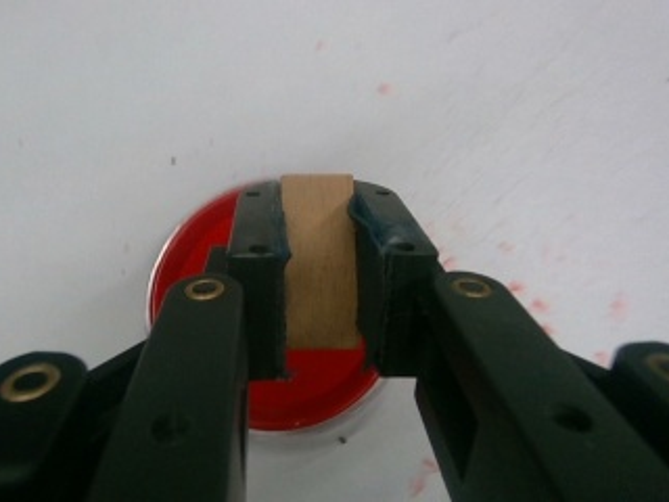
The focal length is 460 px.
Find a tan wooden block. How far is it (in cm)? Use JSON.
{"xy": [320, 256], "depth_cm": 10.3}
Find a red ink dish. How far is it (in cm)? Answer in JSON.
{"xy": [193, 256], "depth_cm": 14.6}
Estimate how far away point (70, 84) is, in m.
0.181
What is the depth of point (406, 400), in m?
0.140
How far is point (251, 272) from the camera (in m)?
0.083
